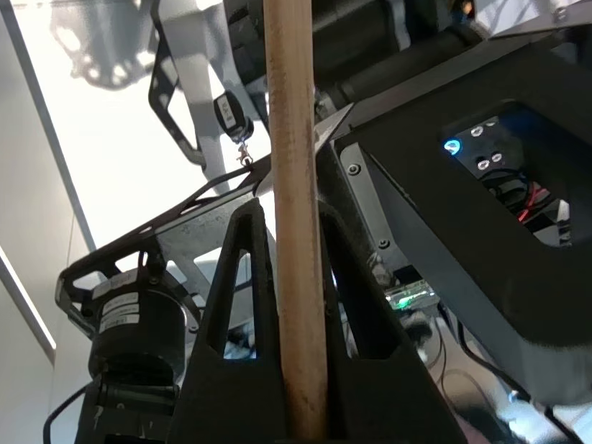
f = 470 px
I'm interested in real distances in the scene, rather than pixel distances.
The segment joining point (494, 261) and point (33, 239) has a length of 638 mm.
Looking through the camera, point (12, 280) is about 551 mm away.
For point (390, 121) versus point (537, 373), closer to the camera is point (537, 373).
The range from the camera to point (33, 239) is 657 mm.
The camera sees point (65, 283) at a depth of 427 mm.
